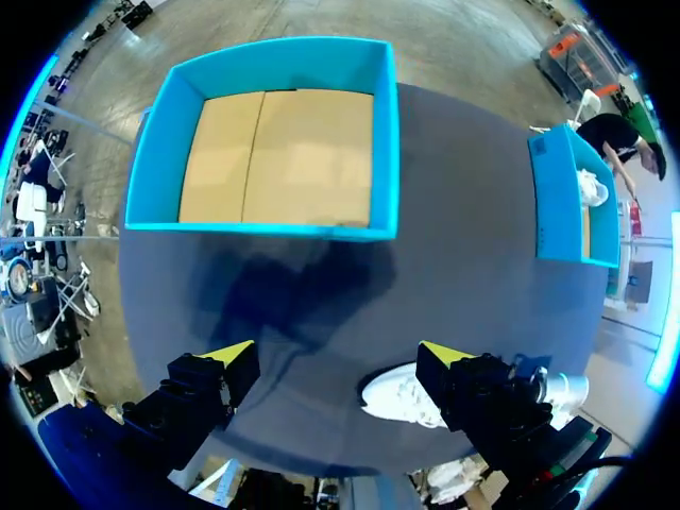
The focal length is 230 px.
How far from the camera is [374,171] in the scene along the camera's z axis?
32.8 centimetres

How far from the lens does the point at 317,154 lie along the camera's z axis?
0.346m

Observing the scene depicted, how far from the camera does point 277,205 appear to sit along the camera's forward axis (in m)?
0.351

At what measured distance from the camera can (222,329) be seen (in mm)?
368

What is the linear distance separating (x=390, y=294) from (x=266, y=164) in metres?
0.307

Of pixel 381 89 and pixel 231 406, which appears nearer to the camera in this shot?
pixel 231 406

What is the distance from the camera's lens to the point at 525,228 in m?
0.365

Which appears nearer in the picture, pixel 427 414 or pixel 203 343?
pixel 427 414

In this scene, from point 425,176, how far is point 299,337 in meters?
0.357

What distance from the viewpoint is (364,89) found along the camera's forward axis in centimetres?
32.5

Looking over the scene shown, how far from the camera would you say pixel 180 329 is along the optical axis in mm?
367

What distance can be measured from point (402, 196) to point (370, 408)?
369 mm

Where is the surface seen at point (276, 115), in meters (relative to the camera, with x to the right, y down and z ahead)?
(-0.112, -0.265, 0.338)

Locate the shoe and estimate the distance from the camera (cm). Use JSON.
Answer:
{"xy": [398, 394], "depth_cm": 31.6}

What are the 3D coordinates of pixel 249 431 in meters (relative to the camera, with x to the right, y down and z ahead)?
(-0.210, 0.405, 0.385)

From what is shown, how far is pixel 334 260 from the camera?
36.3 centimetres

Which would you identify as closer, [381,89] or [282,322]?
[381,89]

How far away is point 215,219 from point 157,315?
0.860ft
